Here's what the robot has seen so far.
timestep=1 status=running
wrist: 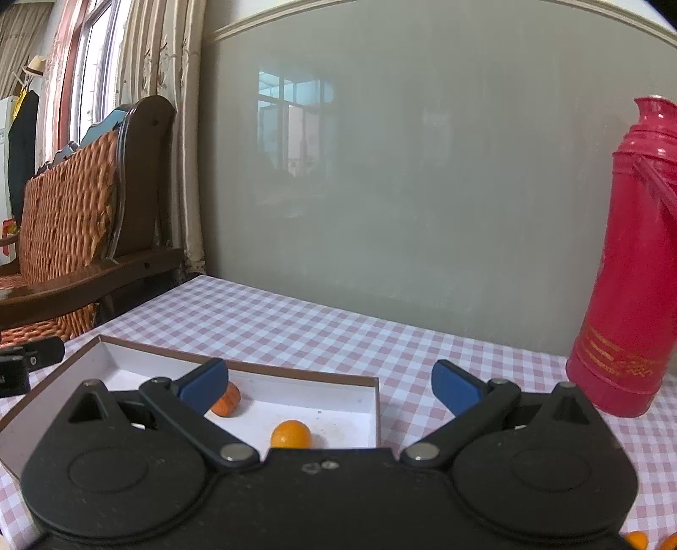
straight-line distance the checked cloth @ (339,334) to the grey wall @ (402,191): 22.8 cm
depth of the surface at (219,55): 50.8 cm
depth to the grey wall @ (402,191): 44.4 cm
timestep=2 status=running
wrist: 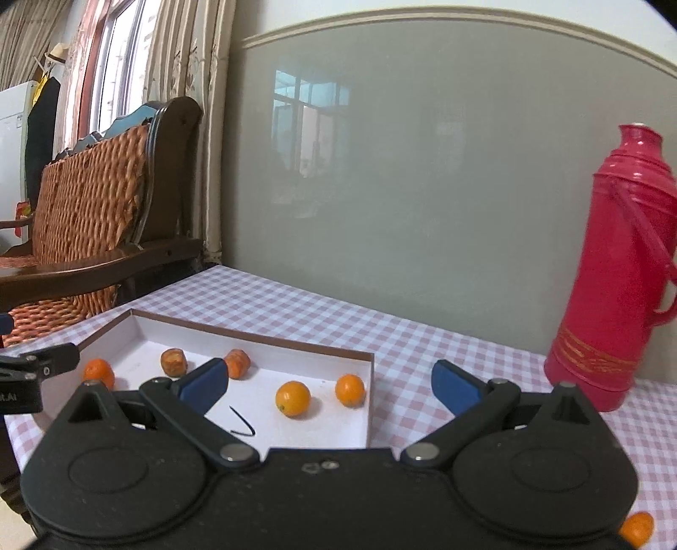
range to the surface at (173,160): 59.2 cm
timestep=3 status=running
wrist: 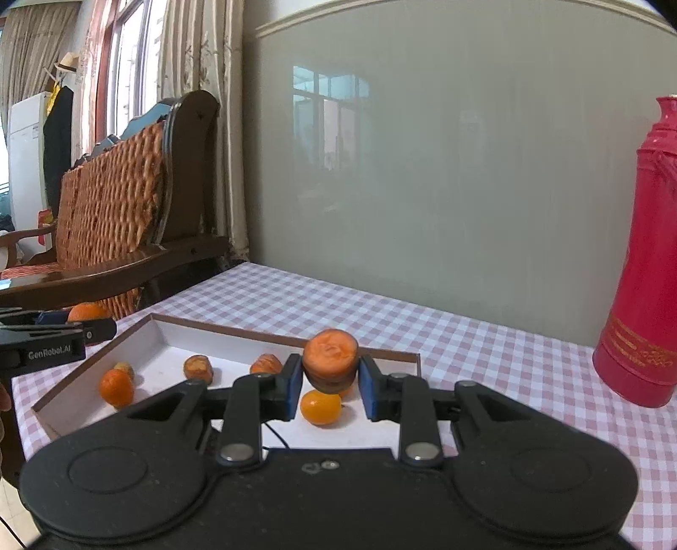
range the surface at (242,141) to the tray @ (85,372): 59.0 cm
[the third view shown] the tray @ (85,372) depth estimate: 24.9 cm
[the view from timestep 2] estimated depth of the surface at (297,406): 28.1 cm
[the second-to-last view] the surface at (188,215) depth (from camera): 68.4 cm
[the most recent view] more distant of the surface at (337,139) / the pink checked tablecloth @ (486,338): The surface at (337,139)
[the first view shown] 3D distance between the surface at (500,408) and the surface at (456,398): 3.4 cm
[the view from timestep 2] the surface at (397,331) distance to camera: 48.0 cm
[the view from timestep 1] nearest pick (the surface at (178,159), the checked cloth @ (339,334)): The checked cloth @ (339,334)
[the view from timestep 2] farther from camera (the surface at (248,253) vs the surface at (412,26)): The surface at (248,253)
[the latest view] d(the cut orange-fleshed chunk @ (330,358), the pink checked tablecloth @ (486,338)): 34.3 cm
